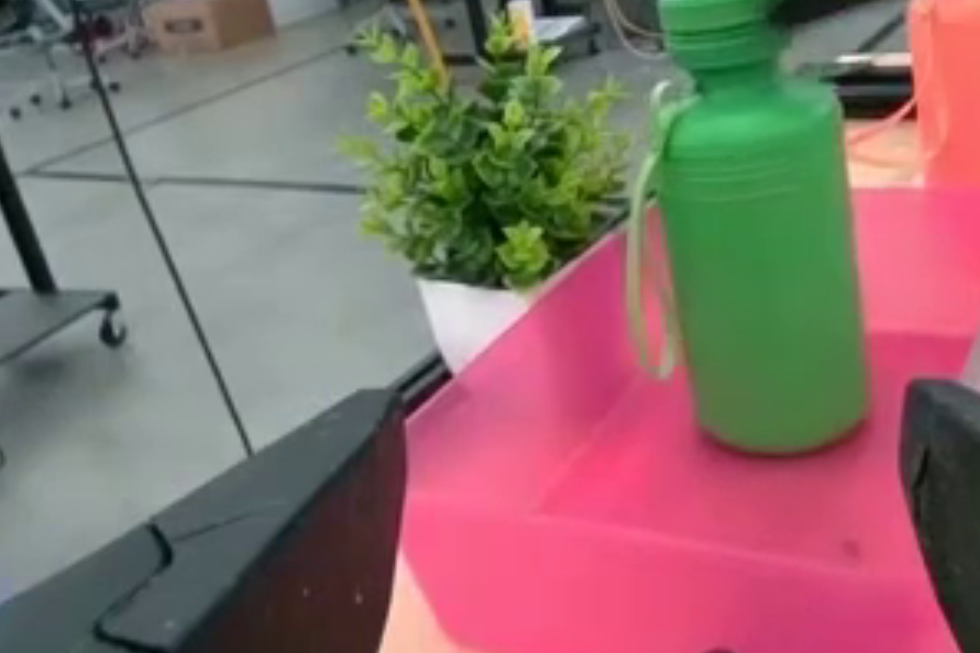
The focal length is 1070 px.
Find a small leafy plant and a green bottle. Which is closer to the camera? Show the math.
Small leafy plant: at (493, 159), depth ~ 44.6 cm
Green bottle: at (750, 169), depth ~ 37.8 cm
Depths: 37.8 < 44.6
Closer: green bottle
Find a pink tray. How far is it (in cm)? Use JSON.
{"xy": [618, 549], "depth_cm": 30.0}
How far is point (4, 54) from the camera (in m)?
5.468
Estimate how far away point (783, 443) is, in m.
0.414
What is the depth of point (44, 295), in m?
2.817
